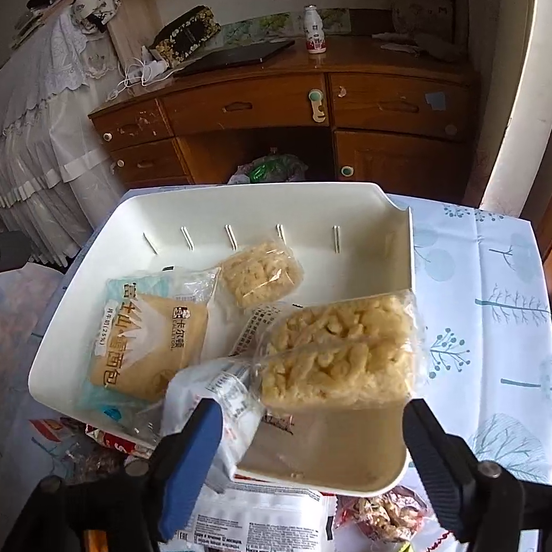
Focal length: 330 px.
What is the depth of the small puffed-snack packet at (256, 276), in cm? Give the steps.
Physical span: about 7.0 cm
Edges: (230, 293), (293, 254)
Span in the image = sqrt((293 - 230)^2 + (293 - 254)^2) = 74 px
Depth = focal length * physical span / span in the image = 330 * 7.0 / 74 = 31.2 cm
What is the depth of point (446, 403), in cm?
24.3
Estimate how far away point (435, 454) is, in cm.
8.1
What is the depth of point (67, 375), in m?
0.243
